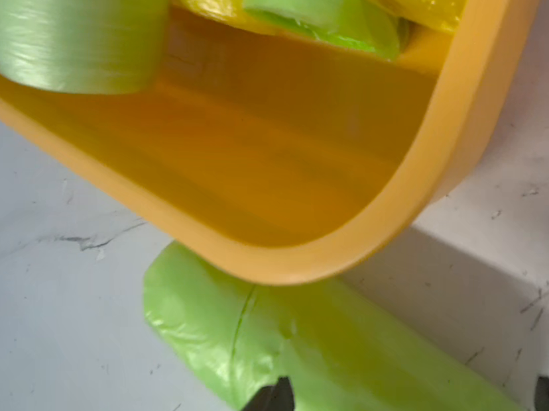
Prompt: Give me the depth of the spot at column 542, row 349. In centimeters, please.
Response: 12.8 centimeters.

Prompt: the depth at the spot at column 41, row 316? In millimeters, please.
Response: 341 millimeters.

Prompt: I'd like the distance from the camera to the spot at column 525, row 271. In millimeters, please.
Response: 131 millimeters.

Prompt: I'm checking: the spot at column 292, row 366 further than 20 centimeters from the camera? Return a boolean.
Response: False

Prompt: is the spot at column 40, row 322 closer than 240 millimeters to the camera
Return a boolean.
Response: False

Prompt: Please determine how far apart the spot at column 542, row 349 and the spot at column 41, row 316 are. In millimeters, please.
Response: 306 millimeters.

